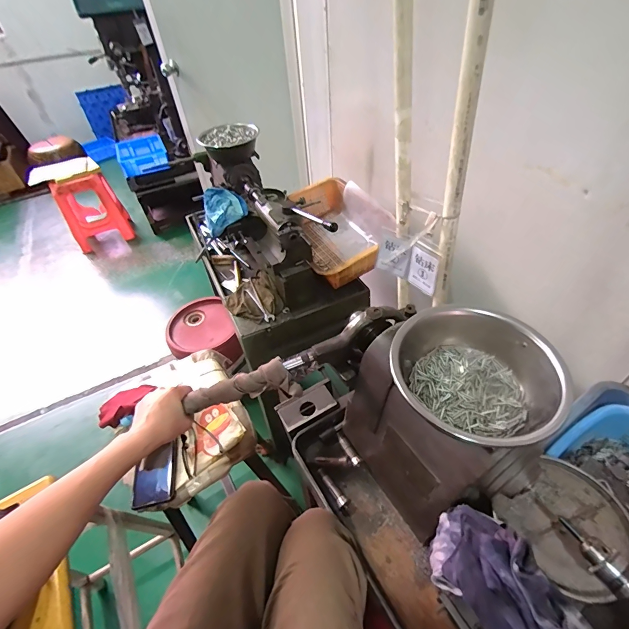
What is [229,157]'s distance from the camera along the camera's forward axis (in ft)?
3.233

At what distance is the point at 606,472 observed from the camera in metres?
0.460

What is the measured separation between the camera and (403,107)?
51.0 cm

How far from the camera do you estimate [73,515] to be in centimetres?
35.4

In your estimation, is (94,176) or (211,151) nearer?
(211,151)

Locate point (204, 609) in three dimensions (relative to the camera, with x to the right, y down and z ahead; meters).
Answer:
(-0.125, 0.336, 0.399)

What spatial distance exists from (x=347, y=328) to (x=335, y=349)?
0.126 feet

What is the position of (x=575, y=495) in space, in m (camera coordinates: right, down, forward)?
(0.328, 0.228, 0.440)

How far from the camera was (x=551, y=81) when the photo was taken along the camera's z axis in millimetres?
633

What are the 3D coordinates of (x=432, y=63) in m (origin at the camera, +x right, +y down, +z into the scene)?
(0.274, -0.584, 0.815)

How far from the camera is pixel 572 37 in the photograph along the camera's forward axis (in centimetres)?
58.0

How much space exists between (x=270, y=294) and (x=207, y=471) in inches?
17.79

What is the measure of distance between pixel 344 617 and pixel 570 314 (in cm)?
69.2

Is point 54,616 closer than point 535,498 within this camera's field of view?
No

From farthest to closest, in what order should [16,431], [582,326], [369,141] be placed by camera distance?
[16,431] → [369,141] → [582,326]

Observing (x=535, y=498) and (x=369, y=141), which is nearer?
(x=535, y=498)

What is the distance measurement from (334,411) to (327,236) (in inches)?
24.77

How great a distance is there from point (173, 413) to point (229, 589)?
0.741 feet

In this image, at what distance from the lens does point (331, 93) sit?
1.221 m

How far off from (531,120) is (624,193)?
231mm

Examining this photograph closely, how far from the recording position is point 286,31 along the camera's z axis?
1308 mm

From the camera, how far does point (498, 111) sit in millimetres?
726

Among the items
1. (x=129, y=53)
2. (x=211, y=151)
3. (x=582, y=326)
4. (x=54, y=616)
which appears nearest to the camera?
(x=54, y=616)
